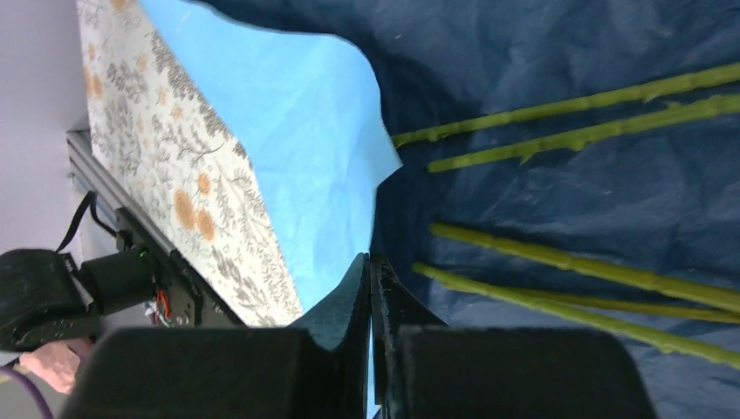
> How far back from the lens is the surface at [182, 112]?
~12.6 inches.
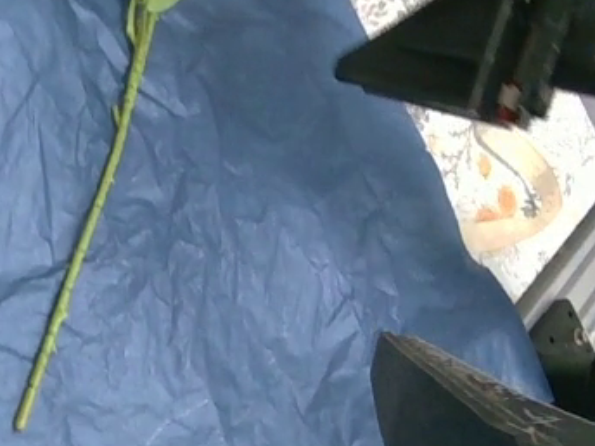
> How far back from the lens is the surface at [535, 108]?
~14.9 inches.
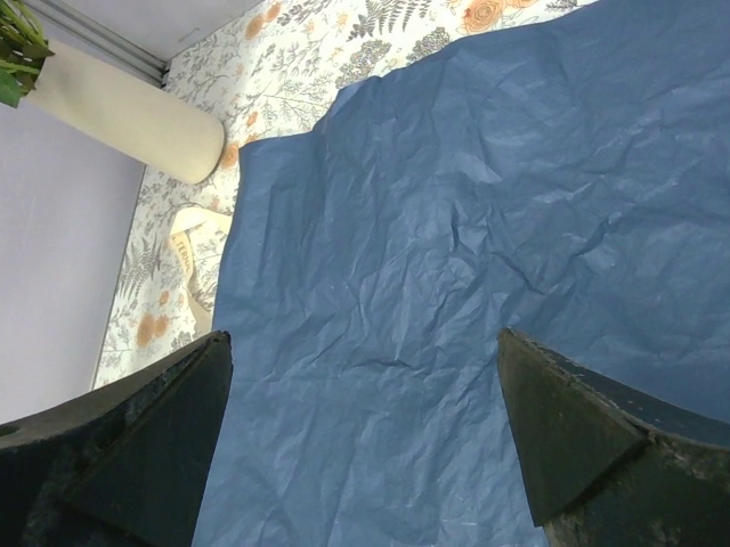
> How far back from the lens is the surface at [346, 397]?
~16.4 inches.
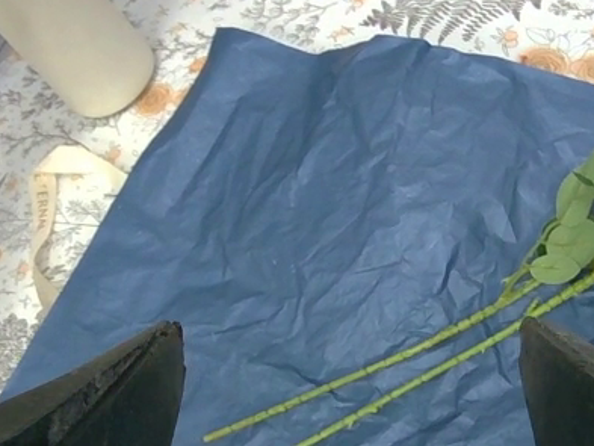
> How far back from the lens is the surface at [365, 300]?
~17.4 inches.
